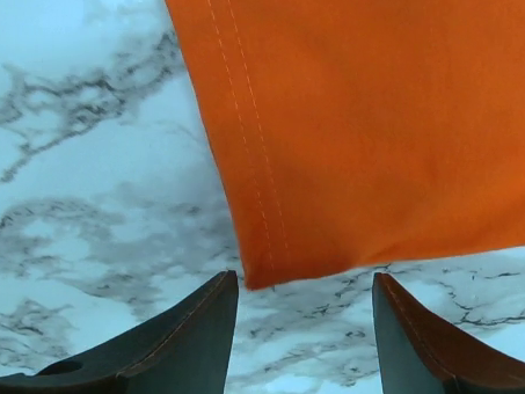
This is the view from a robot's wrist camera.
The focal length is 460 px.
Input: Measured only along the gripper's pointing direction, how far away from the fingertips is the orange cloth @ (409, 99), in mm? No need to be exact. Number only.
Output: 47
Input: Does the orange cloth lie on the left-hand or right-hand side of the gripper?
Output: right
